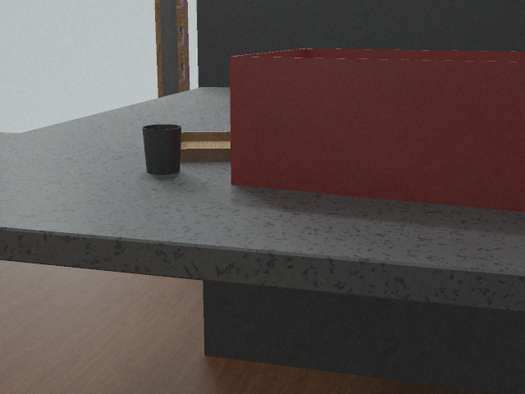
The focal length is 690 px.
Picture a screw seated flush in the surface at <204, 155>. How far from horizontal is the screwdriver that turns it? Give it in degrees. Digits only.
0
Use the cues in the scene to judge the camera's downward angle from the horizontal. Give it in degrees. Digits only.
14
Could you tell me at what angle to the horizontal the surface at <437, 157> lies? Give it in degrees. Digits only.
90
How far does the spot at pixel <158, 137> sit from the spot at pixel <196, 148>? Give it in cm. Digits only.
9
